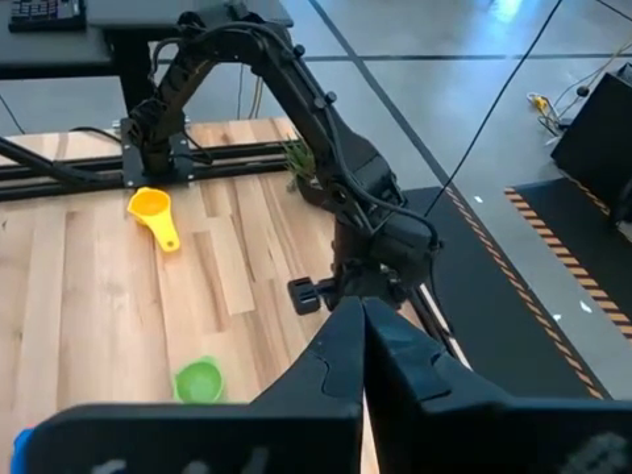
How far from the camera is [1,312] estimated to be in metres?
0.61

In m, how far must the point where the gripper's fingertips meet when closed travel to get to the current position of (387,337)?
0.03

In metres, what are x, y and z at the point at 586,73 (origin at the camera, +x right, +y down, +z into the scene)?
(2.165, -1.311, 3.377)

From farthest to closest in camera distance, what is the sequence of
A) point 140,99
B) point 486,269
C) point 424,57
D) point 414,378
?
point 424,57
point 486,269
point 140,99
point 414,378

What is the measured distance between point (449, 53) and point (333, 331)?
3.63 metres

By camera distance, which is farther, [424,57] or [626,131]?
[424,57]

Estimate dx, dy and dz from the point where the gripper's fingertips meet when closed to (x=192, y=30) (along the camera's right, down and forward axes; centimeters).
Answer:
(-15.6, -26.0, 39.5)

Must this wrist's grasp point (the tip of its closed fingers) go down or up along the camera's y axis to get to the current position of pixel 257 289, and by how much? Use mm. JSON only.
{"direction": "down", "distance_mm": 65}

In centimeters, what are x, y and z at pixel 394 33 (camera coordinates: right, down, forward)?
(61.6, -159.9, 336.4)

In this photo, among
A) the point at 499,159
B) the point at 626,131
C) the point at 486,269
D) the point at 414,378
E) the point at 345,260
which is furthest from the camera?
the point at 499,159

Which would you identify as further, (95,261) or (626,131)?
(626,131)

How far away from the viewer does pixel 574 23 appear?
3.98 metres

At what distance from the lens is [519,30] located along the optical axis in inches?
148.42

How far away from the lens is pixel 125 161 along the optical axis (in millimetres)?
812

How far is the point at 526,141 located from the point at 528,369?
1.59m

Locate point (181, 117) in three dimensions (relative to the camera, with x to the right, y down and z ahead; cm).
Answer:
(-22.3, -19.7, 71.4)

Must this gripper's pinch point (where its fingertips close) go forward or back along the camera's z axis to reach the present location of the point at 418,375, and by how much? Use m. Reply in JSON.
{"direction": "back", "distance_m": 0.043}

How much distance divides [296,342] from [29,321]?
37.9 cm

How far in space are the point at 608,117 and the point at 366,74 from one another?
1.45 m

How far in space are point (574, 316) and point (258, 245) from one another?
5.338ft

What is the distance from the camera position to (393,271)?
0.54 meters

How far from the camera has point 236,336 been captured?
63.6cm

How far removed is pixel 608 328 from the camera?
178.4cm

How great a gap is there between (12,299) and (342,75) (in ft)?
8.41

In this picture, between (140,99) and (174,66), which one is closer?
(174,66)

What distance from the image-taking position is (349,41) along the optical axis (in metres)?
3.16

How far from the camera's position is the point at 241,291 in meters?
0.69
